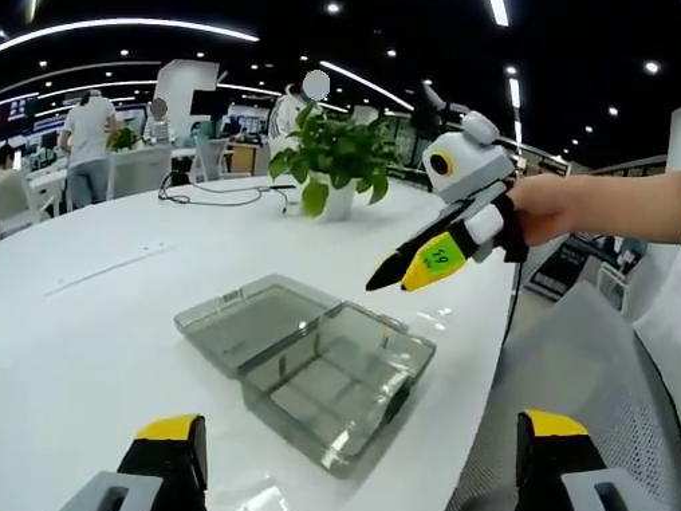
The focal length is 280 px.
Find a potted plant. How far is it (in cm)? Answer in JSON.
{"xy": [342, 157], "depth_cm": 63.9}
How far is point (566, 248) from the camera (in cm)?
227.7
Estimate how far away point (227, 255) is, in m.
0.47
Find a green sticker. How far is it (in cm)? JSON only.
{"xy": [443, 255], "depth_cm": 20.6}
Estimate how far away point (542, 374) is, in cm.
26.2
